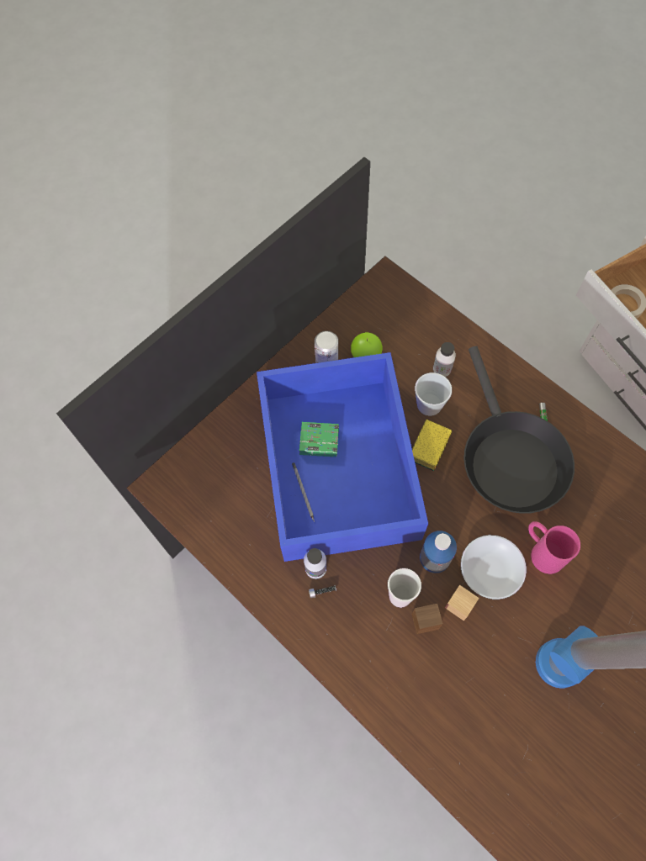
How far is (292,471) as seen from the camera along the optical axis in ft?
5.579

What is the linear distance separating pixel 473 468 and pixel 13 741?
159.5cm

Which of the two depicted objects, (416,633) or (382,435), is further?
(382,435)

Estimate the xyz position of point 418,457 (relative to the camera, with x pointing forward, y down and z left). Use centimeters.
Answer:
(167.7, 6.0, -21.1)

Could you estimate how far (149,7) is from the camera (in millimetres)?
3514

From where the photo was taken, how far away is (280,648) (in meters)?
2.330

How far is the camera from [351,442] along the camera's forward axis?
1726mm

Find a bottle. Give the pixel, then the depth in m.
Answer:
[444,359], 1.725 m

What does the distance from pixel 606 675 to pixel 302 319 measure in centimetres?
110.9

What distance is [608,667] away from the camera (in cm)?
124.4

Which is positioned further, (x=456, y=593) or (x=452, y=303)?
(x=452, y=303)

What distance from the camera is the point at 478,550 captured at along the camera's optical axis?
1612 mm

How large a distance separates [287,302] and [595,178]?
1818mm

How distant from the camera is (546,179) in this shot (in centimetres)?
305.6

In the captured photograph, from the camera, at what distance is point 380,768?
2187 mm

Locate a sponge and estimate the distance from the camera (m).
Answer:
(431, 445), 1.689 m

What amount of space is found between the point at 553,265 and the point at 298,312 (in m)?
1.369

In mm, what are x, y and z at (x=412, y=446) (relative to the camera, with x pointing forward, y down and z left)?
(1722, 37, -204)

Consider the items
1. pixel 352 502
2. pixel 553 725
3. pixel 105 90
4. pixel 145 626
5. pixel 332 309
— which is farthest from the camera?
pixel 105 90
